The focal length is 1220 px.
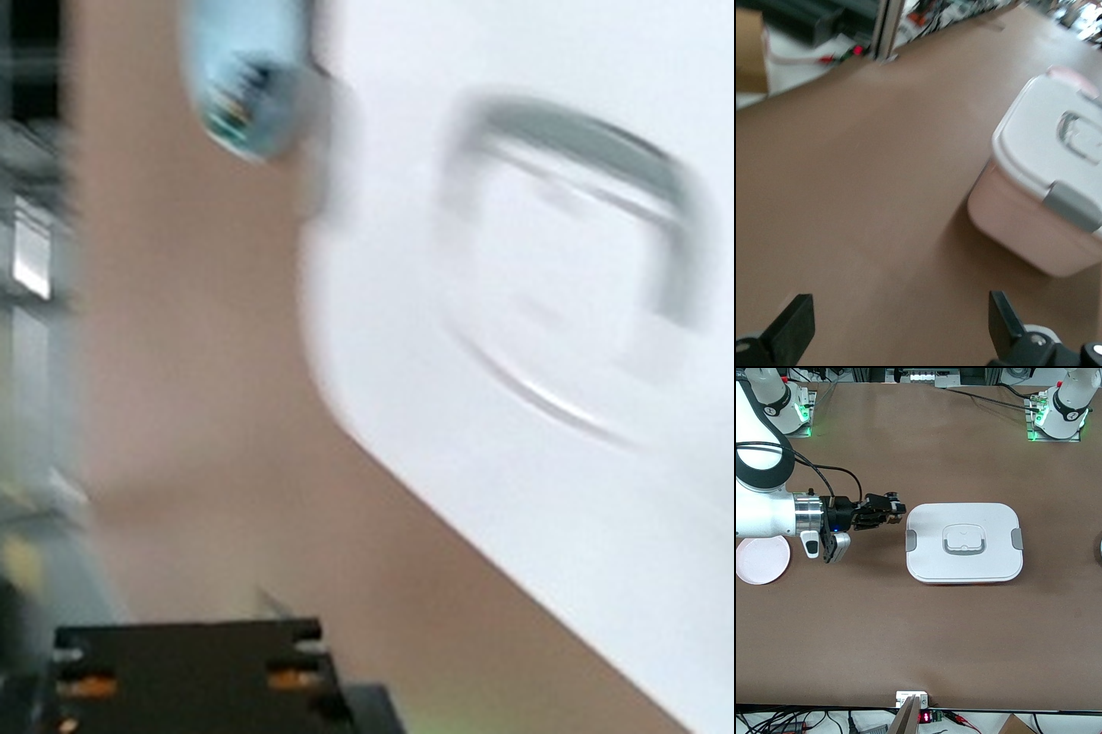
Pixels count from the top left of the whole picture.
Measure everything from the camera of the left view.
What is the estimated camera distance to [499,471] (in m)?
0.412

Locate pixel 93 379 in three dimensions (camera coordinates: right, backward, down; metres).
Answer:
(-0.311, -1.368, 0.013)

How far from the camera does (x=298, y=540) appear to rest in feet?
3.056

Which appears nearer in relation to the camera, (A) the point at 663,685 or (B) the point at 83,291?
(A) the point at 663,685

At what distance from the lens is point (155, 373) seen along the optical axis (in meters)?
1.180

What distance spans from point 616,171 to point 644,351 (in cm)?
5.1

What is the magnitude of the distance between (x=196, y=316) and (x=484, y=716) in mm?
470

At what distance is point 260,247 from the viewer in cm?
93.9

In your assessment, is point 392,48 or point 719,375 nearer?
point 719,375

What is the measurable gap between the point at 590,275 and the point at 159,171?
2.687ft

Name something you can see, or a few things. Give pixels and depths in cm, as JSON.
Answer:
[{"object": "blue plate", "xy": [243, 20], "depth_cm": 90.4}]

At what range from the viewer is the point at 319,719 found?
0.139 metres

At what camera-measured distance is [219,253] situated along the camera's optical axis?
1009mm

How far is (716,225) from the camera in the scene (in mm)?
315

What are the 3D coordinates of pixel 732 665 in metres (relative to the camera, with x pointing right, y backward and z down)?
(0.096, -0.331, 0.078)

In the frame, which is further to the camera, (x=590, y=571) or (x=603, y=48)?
(x=590, y=571)

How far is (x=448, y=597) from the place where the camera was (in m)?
0.753

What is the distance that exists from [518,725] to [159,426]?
22.83 inches
